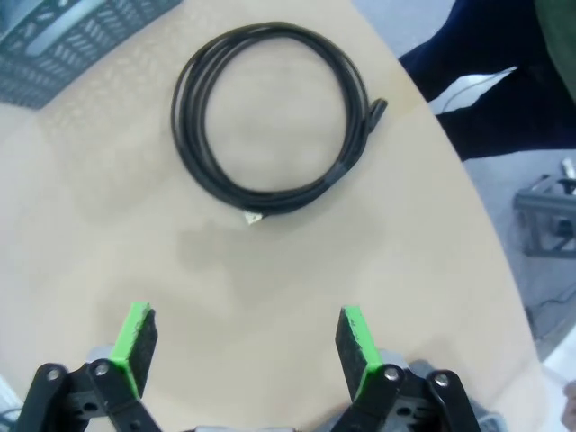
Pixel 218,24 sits 26.3 centimetres from the camera.
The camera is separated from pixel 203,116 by 26.6 centimetres.
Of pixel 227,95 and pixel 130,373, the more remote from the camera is pixel 227,95.
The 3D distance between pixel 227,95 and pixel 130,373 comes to 24.1 centimetres.
